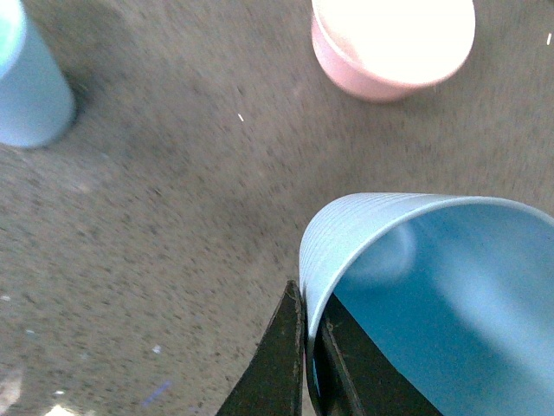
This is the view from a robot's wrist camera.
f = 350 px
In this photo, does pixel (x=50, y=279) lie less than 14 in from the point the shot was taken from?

yes

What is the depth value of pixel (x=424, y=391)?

123 mm

